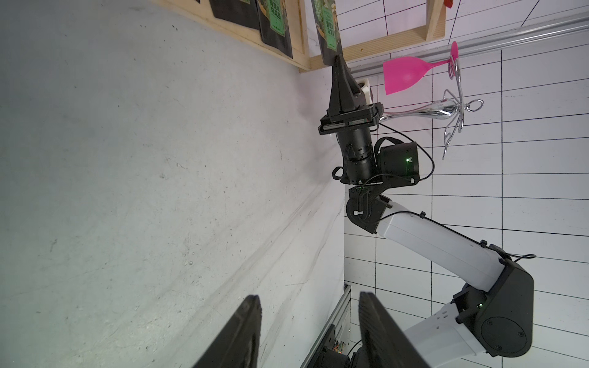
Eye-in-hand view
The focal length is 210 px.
Q: What distance is the surface at [307, 69] from the camera at (centimetres)? Number only.
A: 37.5
Q: Can you tell me which is farther away, the surface at [417, 137] or the surface at [74, 207]?
A: surface at [417, 137]
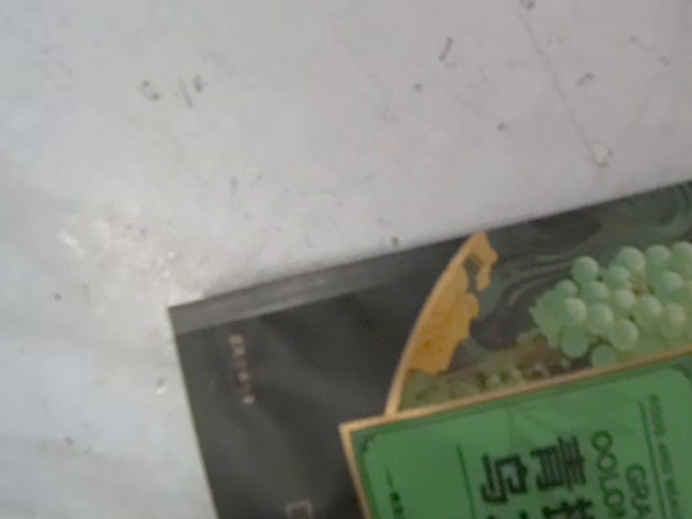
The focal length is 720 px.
Q: What distance is the surface at [379, 140] from the camera at (centimetres)? Number only.
A: 10.4
Q: Can you tell me which is farther away, the surface at [0, 144] or the surface at [531, 264]?
A: surface at [0, 144]
